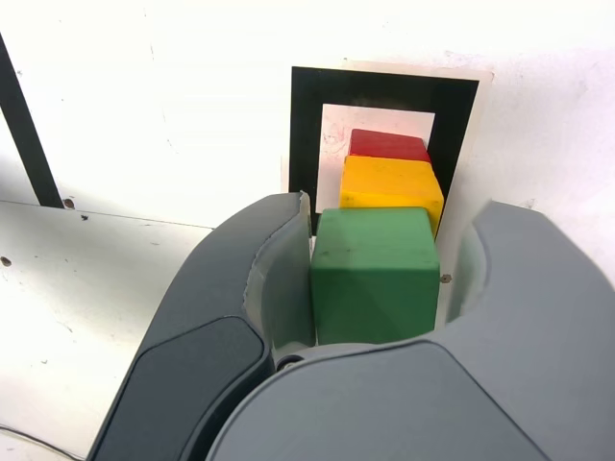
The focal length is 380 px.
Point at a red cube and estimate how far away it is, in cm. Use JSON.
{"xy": [366, 143], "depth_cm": 19.5}
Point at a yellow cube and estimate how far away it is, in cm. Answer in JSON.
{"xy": [375, 182], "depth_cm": 15.4}
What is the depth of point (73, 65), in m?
0.218
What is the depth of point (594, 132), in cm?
19.6
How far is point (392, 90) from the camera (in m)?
0.200
